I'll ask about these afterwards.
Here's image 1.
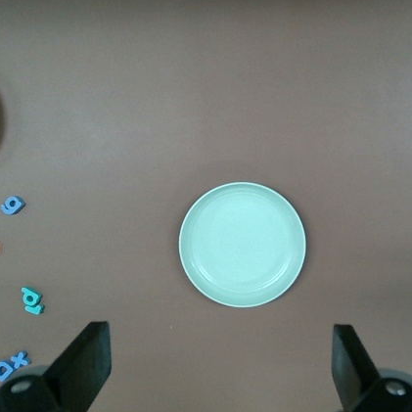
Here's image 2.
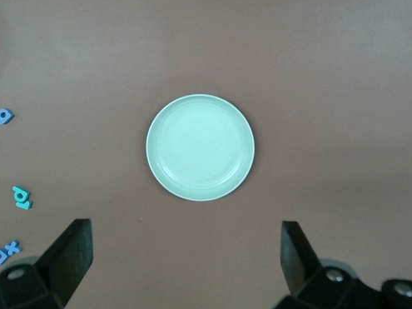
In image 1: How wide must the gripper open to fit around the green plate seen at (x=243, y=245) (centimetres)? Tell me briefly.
About 20.0 cm, judging by the image.
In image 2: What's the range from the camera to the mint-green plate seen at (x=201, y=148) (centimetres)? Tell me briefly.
That's 61.0 cm.
